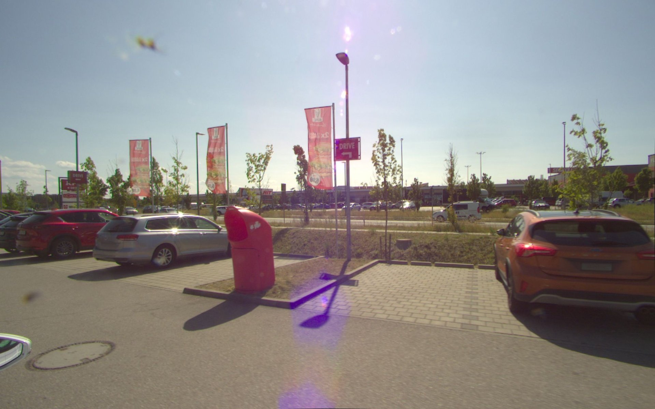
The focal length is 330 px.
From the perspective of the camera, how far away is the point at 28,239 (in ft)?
35.1

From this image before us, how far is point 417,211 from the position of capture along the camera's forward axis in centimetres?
4879

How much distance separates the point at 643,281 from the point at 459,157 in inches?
717

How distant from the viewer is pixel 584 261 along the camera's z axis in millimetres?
4172

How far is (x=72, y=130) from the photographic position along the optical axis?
18720mm

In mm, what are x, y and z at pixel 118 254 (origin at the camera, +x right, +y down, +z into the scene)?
(-5192, 1047, 8306)

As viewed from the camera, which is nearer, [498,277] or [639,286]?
[639,286]

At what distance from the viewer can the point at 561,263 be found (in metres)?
4.32

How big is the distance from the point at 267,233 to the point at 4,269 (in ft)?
27.2

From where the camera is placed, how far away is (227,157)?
2017cm

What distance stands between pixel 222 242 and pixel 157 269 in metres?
2.41

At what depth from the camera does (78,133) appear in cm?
1884

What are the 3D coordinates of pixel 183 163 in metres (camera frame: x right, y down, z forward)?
(-9.41, -3.00, 21.84)

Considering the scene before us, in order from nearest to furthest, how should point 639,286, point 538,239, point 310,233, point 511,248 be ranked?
point 639,286 < point 538,239 < point 511,248 < point 310,233

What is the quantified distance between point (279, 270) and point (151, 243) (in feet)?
11.5

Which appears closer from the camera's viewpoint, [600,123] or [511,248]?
[511,248]

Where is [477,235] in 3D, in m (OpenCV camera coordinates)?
(7.50, 1.18, 16.77)

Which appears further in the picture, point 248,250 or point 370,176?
point 370,176

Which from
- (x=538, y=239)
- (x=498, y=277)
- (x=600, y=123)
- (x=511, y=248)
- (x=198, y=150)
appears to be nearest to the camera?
(x=538, y=239)

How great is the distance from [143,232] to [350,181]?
233 inches

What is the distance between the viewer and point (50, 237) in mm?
10590

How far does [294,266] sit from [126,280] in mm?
3955

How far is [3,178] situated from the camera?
3208 cm
